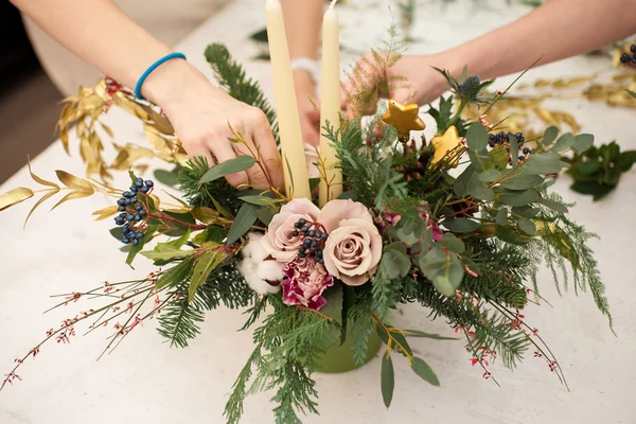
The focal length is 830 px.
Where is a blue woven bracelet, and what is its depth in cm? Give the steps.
Location: (152, 69)
Endpoints: (135, 90), (182, 53)
Apparent span = sqrt((182 - 135)^2 + (90 - 53)^2) = 60 px
Physical span ≈ 6.0 cm
Distance = focal length * physical span / apparent span = 830 * 6.0 / 60 = 83.0 cm
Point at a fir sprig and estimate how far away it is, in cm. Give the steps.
Location: (239, 82)
Endpoints: (208, 46), (278, 139)
Apparent span = sqrt((278 - 208)^2 + (139 - 46)^2) = 116 px
Physical span ≈ 12.5 cm
Distance = focal length * physical span / apparent span = 830 * 12.5 / 116 = 89.4 cm
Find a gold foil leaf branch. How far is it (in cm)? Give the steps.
Location: (92, 141)
Endpoints: (62, 111), (186, 153)
Apparent span = sqrt((186 - 62)^2 + (153 - 111)^2) = 131 px
Physical span ≈ 14.7 cm
Distance = focal length * physical span / apparent span = 830 * 14.7 / 131 = 93.1 cm
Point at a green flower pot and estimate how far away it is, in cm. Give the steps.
Location: (346, 355)
Endpoints: (313, 368), (381, 341)
Apparent span = sqrt((381 - 313)^2 + (368 - 341)^2) = 73 px
Physical span ≈ 7.0 cm
Distance = focal length * physical span / apparent span = 830 * 7.0 / 73 = 79.6 cm
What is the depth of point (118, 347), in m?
0.852
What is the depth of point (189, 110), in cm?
79.5
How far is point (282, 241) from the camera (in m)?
0.688
